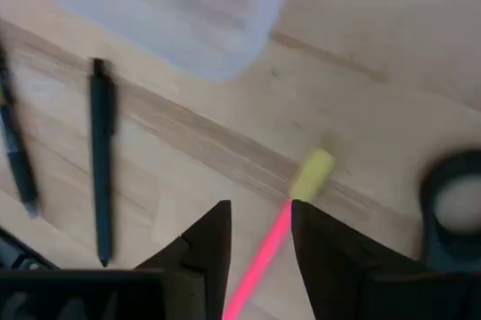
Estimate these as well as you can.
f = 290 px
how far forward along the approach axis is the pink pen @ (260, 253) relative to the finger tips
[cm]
2.8 centimeters
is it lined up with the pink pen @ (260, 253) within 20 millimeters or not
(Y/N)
N
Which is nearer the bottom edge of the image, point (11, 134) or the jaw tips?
the jaw tips
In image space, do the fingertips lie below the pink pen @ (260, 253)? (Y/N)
N
